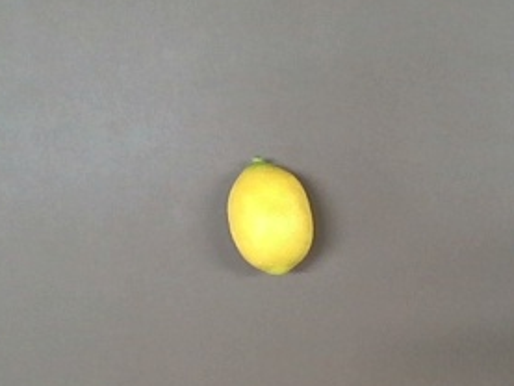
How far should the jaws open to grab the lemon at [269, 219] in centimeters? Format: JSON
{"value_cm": 6.5}
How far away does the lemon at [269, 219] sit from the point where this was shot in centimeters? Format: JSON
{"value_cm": 54.6}
